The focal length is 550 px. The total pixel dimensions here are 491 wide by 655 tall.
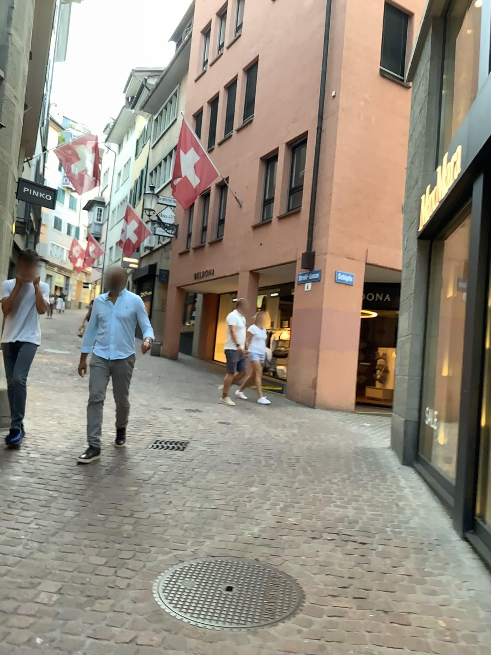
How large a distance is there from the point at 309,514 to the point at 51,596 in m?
1.90

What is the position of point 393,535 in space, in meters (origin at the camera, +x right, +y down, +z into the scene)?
(0.96, 1.37, 3.50)

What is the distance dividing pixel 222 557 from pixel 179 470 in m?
1.73

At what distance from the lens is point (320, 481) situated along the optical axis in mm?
4727

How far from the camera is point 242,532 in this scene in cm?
340

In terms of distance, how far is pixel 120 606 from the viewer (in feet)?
7.98

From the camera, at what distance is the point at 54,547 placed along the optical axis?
9.77ft

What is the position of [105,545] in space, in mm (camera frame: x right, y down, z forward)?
(-783, 1258, 3057)

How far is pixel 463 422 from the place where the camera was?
3463 mm

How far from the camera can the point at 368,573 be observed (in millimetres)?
2922

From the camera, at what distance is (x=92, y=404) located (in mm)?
4723

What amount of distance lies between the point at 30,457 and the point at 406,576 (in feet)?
10.4

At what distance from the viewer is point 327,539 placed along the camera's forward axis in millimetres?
3363

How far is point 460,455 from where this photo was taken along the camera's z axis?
11.6 ft

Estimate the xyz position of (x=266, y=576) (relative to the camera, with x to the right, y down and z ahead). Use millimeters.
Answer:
(111, 1319, 2820)
